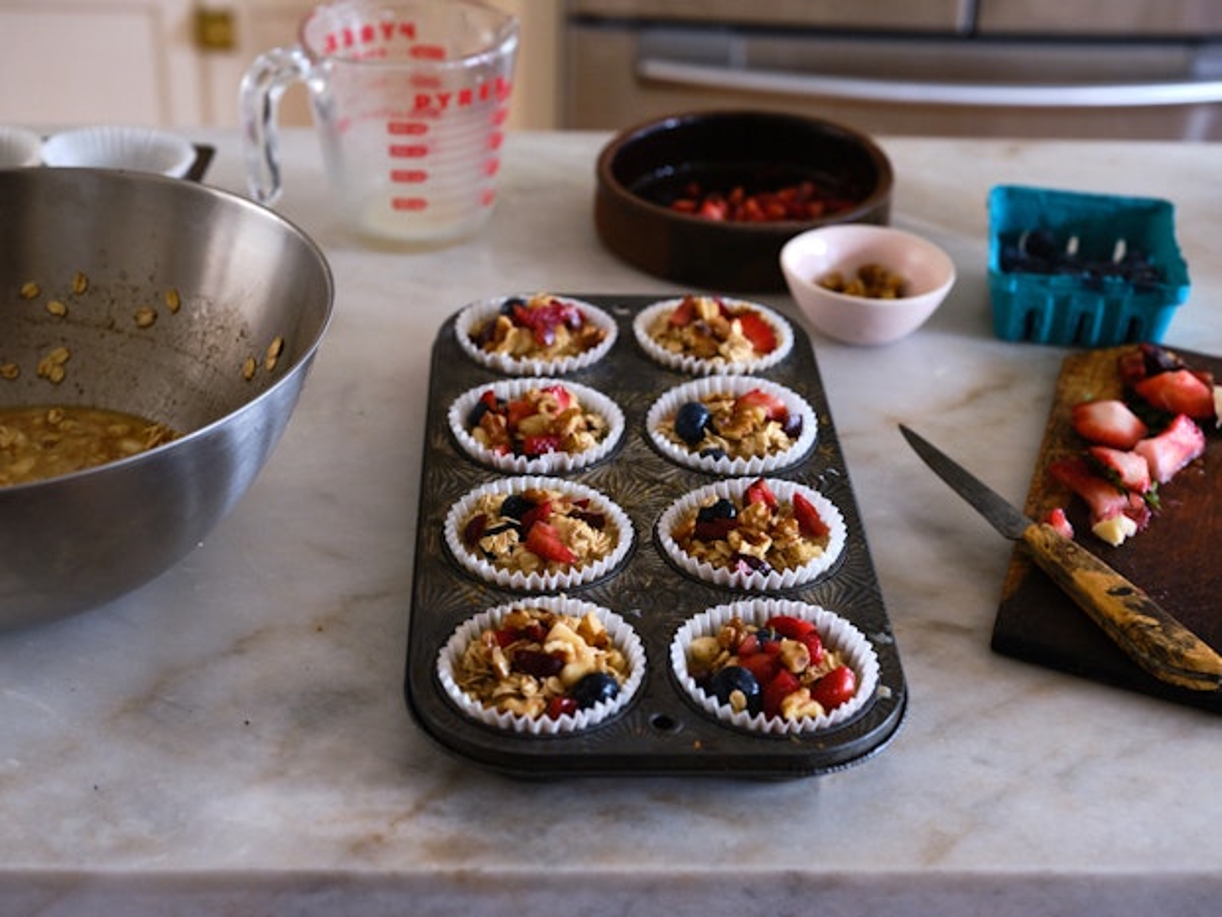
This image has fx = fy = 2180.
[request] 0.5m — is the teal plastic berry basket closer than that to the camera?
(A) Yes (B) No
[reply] (B) No
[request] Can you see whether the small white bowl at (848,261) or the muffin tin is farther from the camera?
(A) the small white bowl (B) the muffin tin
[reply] (A) the small white bowl
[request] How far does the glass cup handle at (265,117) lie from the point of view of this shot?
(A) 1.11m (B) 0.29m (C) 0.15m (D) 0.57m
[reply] (A) 1.11m
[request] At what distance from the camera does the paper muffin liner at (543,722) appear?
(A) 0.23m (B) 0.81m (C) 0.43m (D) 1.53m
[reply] (B) 0.81m
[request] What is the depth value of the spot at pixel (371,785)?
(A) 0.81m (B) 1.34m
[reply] (A) 0.81m
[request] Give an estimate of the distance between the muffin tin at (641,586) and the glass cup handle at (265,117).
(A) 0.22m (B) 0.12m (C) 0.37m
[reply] (C) 0.37m
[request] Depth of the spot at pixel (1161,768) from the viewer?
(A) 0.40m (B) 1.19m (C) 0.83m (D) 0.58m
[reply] (C) 0.83m
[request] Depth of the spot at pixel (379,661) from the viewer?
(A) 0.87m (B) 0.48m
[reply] (A) 0.87m
